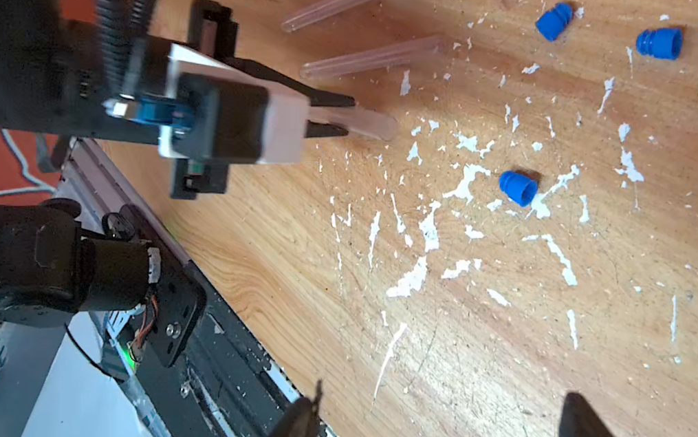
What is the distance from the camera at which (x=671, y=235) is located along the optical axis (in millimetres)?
214

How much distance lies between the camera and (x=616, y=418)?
225 millimetres

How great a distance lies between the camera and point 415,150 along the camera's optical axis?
0.333 m

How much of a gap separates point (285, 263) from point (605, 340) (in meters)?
0.256

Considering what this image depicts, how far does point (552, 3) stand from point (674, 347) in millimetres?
204

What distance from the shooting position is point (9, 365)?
0.741 meters

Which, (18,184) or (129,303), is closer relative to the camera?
(129,303)

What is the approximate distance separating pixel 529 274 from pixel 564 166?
64 millimetres

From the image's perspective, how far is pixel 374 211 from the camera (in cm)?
35.2

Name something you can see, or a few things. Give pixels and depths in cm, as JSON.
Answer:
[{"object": "capped tube", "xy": [343, 2], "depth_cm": 40.9}]

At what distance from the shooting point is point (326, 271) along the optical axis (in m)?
0.375

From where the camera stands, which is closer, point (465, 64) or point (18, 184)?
point (465, 64)

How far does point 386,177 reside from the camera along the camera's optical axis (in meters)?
0.348

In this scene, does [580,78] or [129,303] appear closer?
[580,78]

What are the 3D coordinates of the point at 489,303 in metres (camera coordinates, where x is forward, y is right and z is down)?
(0.279, 0.088, 0.048)

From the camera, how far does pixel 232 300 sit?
0.446m

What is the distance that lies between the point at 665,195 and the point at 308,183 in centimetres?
27.2

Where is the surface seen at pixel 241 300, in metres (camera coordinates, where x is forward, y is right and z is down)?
(0.439, -0.088, 0.063)
